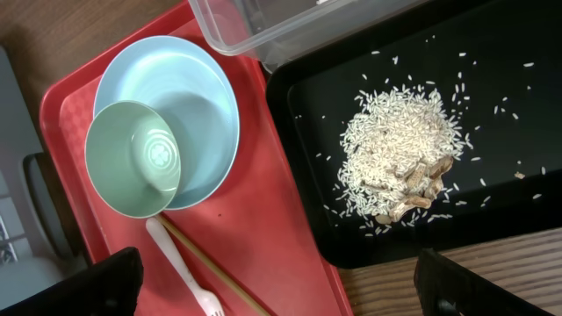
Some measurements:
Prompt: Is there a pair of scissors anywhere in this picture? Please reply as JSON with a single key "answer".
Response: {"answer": "no"}

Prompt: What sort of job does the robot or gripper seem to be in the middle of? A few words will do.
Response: Scooping or transferring rice-like grains

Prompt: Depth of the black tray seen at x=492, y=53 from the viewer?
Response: around 9.1 inches

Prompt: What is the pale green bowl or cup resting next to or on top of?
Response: It is resting partly on a light blue plate or bowl.

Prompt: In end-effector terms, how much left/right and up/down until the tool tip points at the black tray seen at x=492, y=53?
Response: right 6.9 inches, then up 2.1 inches

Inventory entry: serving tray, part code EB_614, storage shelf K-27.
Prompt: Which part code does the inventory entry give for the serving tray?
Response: The part code given for the serving tray is EB_614.

